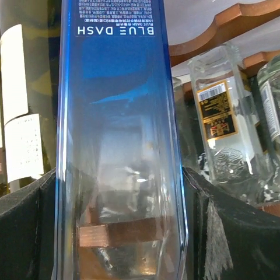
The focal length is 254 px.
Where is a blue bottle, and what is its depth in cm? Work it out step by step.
Pixel: (121, 146)
Edge pixels: (57, 139), (177, 139)
Apparent size = 177 − 57 = 120 px
True size ≈ 5.8 cm
Depth = focal length × true size / apparent size = 254 × 5.8 / 120 = 12.3 cm
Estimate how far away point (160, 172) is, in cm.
11.8
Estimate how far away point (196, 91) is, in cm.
35.1
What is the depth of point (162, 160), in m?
0.119
